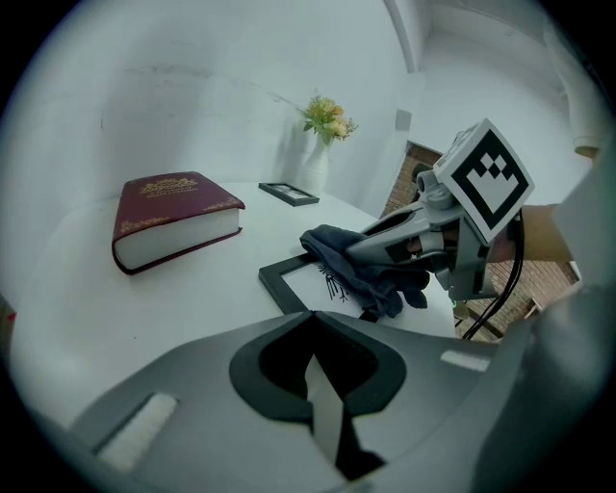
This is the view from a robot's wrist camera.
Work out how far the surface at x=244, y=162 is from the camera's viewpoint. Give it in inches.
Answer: 15.0 inches
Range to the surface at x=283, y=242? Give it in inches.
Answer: 8.4 inches
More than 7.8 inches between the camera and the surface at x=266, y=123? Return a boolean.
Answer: true
